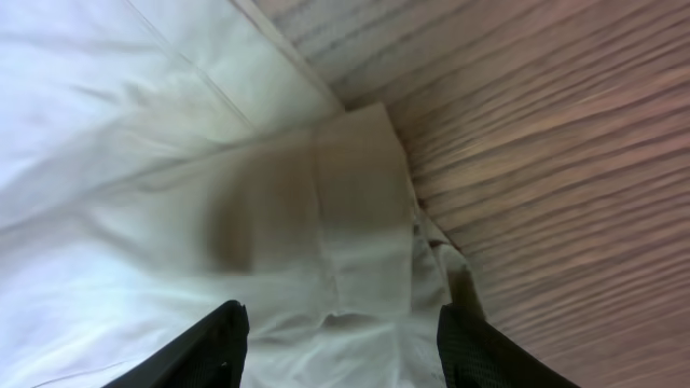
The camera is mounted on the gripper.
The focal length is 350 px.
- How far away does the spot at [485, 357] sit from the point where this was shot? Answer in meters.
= 0.066
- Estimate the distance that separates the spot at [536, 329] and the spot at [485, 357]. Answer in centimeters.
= 12.7
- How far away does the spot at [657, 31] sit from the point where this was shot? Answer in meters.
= 0.132
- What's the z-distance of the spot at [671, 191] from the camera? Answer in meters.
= 0.150
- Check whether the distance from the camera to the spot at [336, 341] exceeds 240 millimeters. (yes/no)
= no
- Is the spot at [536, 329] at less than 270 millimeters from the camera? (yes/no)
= yes
